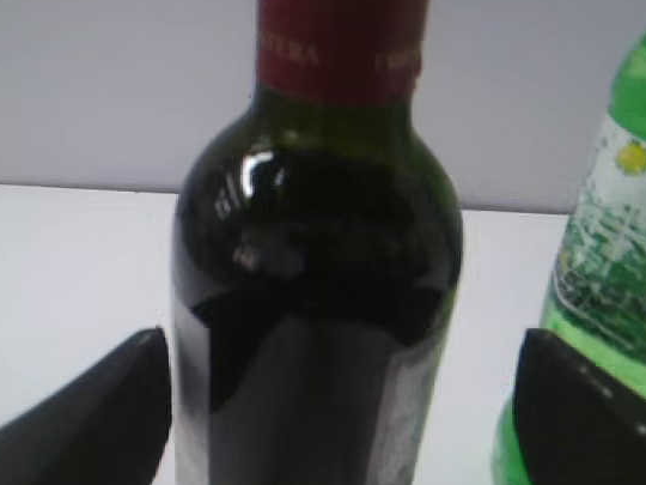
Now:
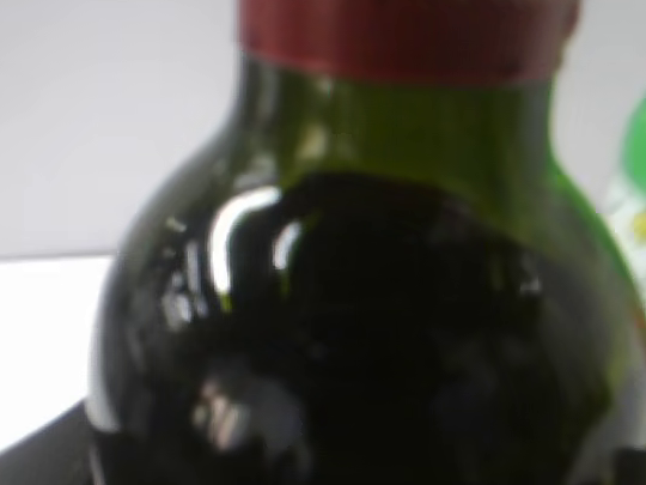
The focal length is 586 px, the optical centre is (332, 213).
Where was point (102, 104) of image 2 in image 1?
[111, 10]
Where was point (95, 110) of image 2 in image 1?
[103, 15]
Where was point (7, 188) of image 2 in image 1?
[7, 86]
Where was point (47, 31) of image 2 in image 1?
out of view
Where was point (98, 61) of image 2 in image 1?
out of view
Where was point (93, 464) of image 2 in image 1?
on the gripper
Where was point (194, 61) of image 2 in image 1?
out of view
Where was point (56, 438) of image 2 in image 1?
on the gripper
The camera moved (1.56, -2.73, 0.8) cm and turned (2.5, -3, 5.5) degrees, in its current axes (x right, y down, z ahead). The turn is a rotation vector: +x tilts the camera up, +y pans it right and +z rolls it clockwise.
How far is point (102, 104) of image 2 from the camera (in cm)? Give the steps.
Match in image 1: (111, 10)
Lens distortion: small
Without the rotation = (111, 10) rotated by (-2.5, 3, -5.5) degrees = (131, 62)
Shift in y = 62 − 104 = -42 px
Pixels from centre = 62 − 213 = -151 px
Depth = (focal length × move down − pixels from centre × move ahead) ÷ shift = (586 × (-2.73) − (-151) × 0.8) ÷ (-42) = (-1599.78 − (-120.8)) ÷ (-42) = -1478.98 ÷ (-42) = 35.2 cm
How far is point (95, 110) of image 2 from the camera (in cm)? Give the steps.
Match in image 1: (103, 15)
Lens distortion: small
Without the rotation = (103, 15) rotated by (-2.5, 3, -5.5) degrees = (124, 67)
Shift in y = 67 − 110 = -43 px
Pixels from centre = 67 − 213 = -146 px
Depth = (focal length × move down − pixels from centre × move ahead) ÷ shift = (586 × (-2.73) − (-146) × 0.8) ÷ (-43) = (-1599.78 − (-116.8)) ÷ (-43) = -1482.98 ÷ (-43) = 34.5 cm
